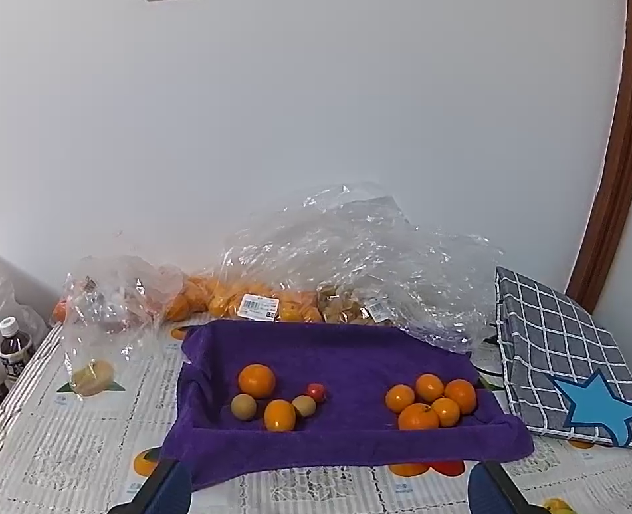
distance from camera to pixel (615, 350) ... 0.540 m
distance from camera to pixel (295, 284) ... 0.628 m
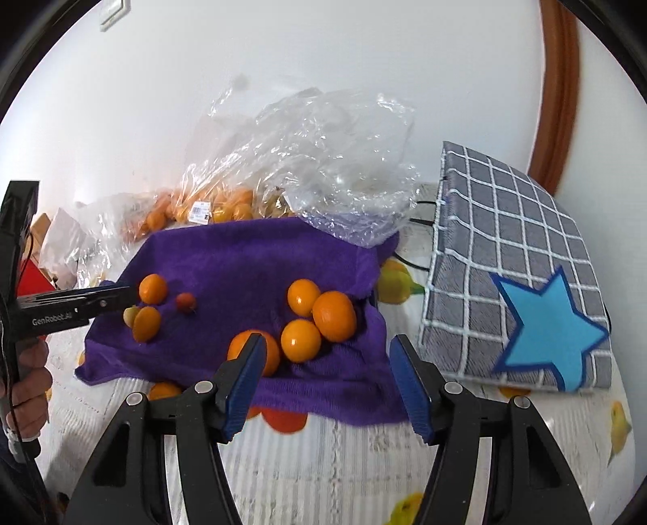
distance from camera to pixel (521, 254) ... 0.224 m
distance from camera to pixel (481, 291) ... 0.212 m
